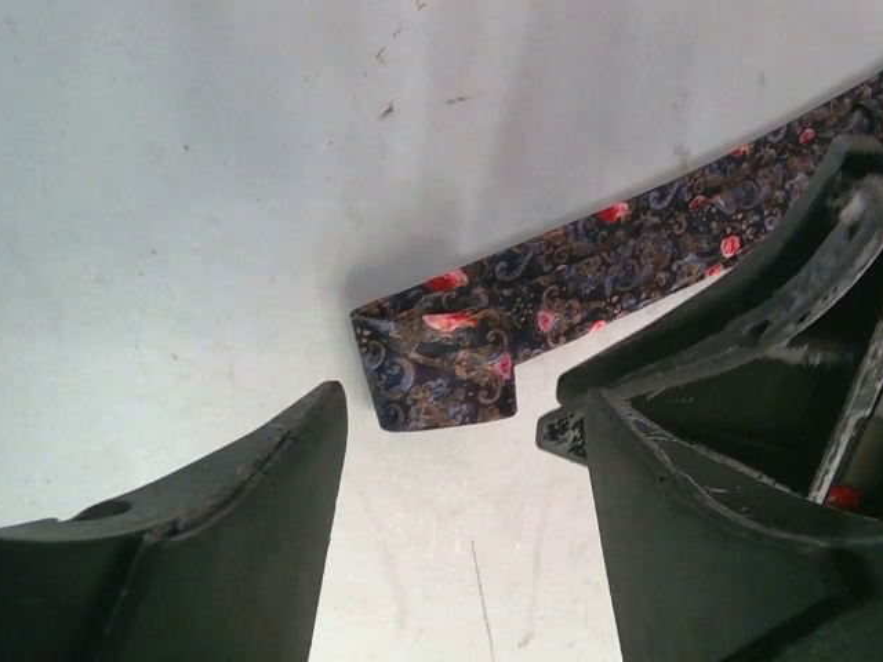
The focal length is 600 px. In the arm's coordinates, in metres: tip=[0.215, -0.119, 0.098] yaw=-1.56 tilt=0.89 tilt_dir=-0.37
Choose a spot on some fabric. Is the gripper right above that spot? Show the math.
Fabric: at (447, 334)
Where the gripper would land: (381, 368)
Error right in the image: about 0.022 m
Error up in the image: about 0.012 m
Image right, in the arm's axes = (cos(yaw), sin(yaw)) = (cos(-1.56), sin(-1.56)) = (0.011, -1.000)
Image up, in the arm's axes = (-sin(yaw), cos(yaw)) = (1.000, 0.011)
Move = error right * image right + error up * image up = 0.022 * (0.011, -1.000) + 0.012 * (1.000, 0.011) = (0.012, -0.022) m
New position = tip + move = (0.215, -0.119) + (0.012, -0.022) = (0.227, -0.141) m
Distance to move = sqrt(0.012^2 + (-0.022)^2) = 0.025 m
Lined up (within 0.02 m)? 0.025 >= 0.02, so no
